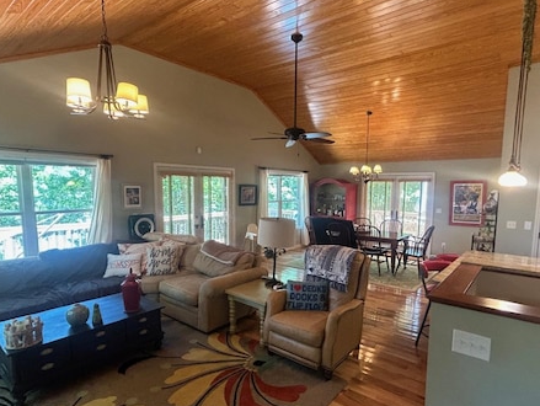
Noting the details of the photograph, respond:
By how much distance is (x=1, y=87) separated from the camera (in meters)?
3.97

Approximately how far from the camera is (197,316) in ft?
11.6

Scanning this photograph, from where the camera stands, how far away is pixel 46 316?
2.88 meters

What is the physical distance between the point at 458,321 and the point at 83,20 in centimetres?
411

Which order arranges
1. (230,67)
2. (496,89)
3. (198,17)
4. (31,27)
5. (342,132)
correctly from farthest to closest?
(342,132) → (230,67) → (496,89) → (198,17) → (31,27)

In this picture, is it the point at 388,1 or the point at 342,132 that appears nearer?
the point at 388,1

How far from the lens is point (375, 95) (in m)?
5.76

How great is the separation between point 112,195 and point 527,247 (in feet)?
20.2

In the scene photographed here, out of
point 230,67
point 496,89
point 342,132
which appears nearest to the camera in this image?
point 496,89

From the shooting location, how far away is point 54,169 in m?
4.43

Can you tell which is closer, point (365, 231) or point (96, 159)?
point (96, 159)

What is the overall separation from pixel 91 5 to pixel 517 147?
5.32m

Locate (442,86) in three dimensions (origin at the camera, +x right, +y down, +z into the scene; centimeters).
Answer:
(278, -185, 512)

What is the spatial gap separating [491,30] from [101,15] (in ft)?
14.3

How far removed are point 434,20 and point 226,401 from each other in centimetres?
453

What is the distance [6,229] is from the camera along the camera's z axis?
4.03 m

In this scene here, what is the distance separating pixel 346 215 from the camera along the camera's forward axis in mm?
8574

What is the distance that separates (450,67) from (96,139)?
17.2 ft

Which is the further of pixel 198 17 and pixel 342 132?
pixel 342 132

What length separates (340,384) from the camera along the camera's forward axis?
8.30 ft

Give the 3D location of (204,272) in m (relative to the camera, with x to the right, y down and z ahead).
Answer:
(-0.83, 0.92, 4.13)

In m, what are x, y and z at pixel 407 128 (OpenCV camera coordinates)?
(2.87, -1.51, 6.56)

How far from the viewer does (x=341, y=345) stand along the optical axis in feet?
8.70
